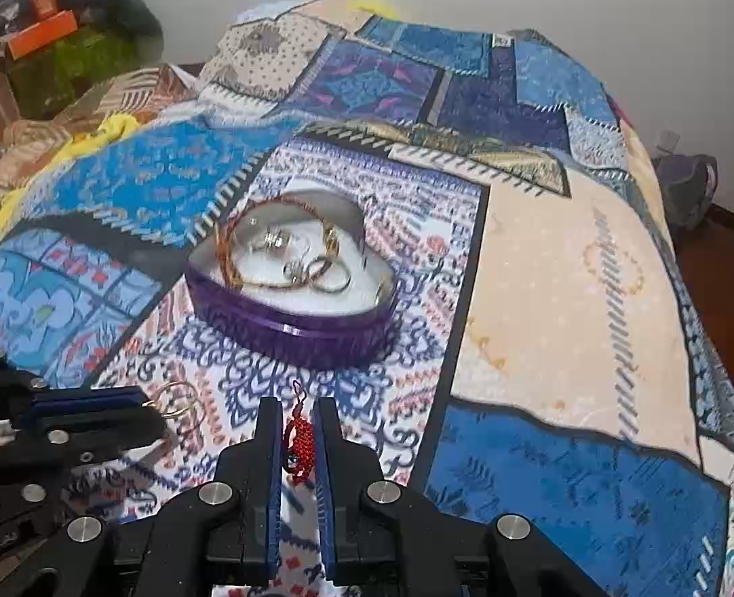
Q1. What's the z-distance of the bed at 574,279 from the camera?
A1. 257 mm

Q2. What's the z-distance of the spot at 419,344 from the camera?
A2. 206 mm

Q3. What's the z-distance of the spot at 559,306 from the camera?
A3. 237 mm

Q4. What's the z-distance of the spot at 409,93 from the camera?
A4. 550 mm

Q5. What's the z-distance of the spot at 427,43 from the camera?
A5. 708 mm

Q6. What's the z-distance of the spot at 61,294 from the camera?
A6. 207 mm

